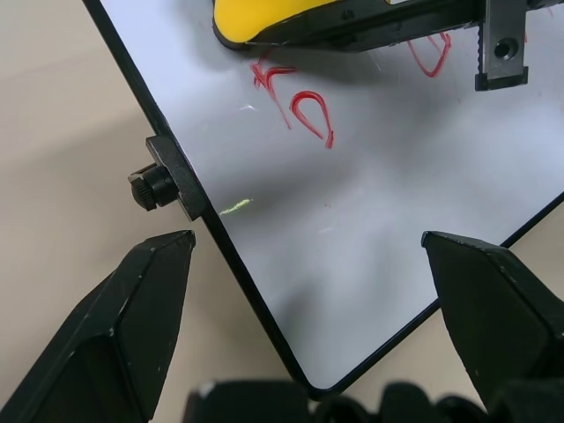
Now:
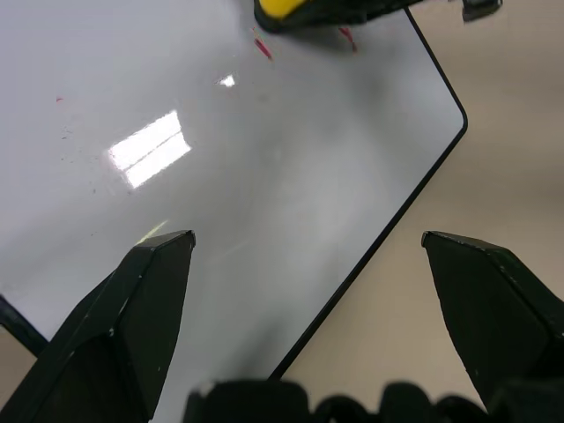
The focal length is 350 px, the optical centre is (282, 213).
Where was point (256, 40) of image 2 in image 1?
moved
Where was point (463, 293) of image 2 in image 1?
on the gripper
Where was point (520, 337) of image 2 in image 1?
on the gripper
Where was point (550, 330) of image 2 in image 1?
on the gripper
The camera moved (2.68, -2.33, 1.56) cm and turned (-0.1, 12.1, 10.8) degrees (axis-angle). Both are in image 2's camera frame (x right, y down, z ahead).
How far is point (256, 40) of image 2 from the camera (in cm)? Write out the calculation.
Same point in image 1: it moved, so can't triangulate
Depth by eye ≈ 16.6 cm
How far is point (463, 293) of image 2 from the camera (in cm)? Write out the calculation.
Same point in image 1: it moves with the camera, so can't triangulate
Depth by eye ≈ 8.3 cm
